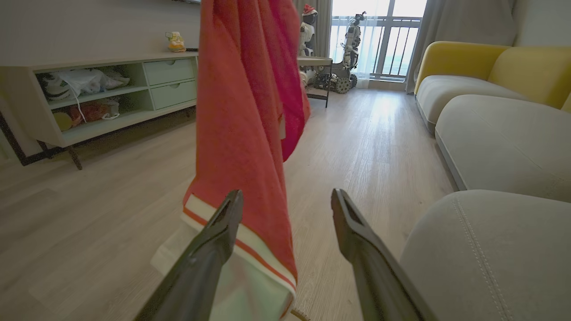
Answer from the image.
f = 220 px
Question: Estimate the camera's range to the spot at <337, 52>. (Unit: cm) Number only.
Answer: 339.8

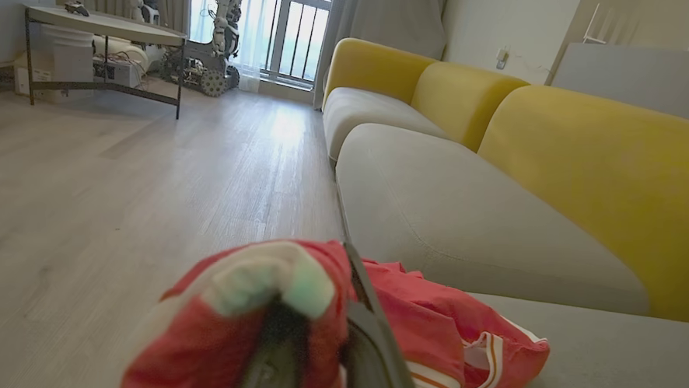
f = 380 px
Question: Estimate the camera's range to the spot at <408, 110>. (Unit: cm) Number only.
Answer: 219.7

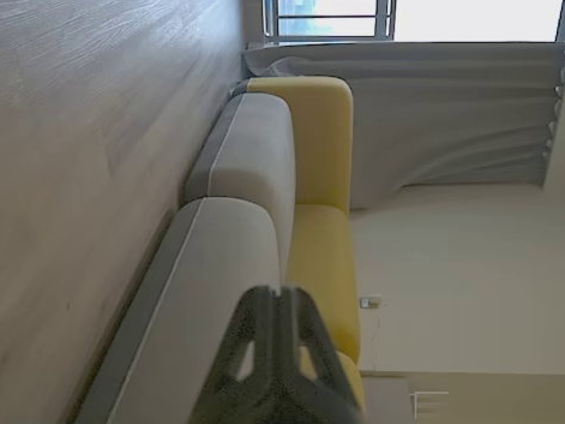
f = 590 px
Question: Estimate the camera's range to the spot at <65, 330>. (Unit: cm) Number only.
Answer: 115.9

